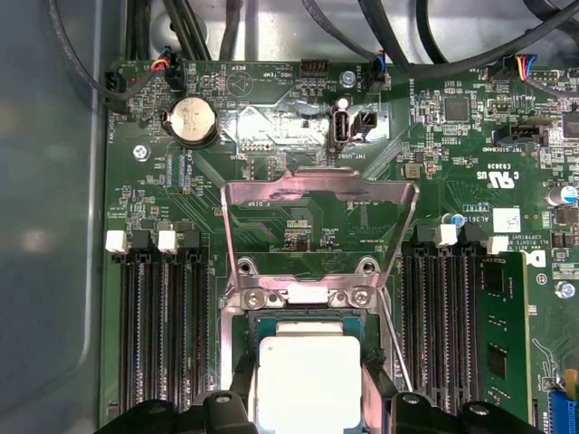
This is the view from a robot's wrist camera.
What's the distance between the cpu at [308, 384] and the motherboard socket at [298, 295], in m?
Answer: Around 0.036 m
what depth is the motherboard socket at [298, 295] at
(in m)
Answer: Around 0.155 m
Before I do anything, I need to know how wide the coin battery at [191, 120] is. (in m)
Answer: Around 0.023 m
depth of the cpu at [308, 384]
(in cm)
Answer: Around 14.5 cm
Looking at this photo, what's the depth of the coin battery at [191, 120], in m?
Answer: Around 0.159 m
